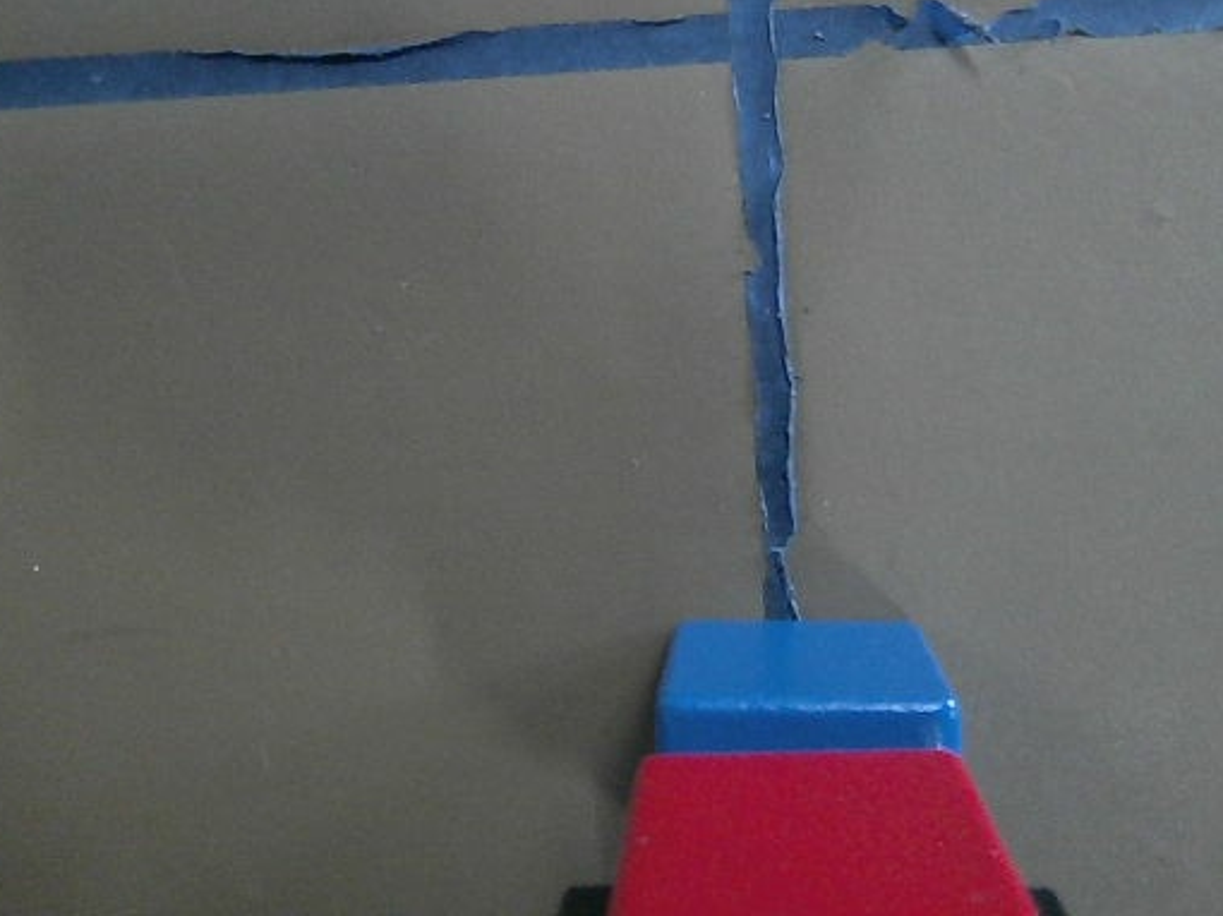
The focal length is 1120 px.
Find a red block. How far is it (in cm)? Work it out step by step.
Position in the image: (782, 833)
Endpoints: (629, 833), (996, 833)
Size in the image = 996 - 629 = 367 px
True size ≈ 4.8 cm
Distance = focal length * true size / size in the image = 1120 * 4.8 / 367 = 14.6 cm
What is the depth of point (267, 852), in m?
0.232
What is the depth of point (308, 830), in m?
0.232
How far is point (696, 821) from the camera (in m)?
0.151
